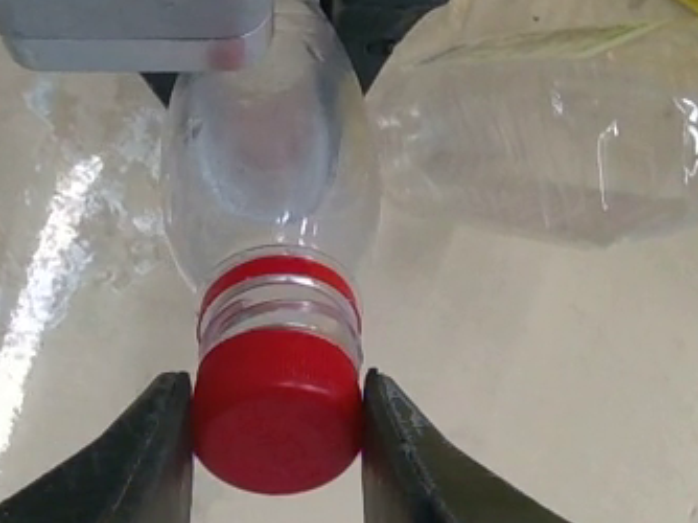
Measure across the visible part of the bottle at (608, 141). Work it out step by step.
True size ≈ 8.6 cm
Endpoints: (597, 27), (618, 239)
Size in pixels = √((618 − 597)² + (239 − 27)²) = 213 px
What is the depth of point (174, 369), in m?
0.44
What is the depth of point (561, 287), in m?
0.53
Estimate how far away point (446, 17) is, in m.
0.46
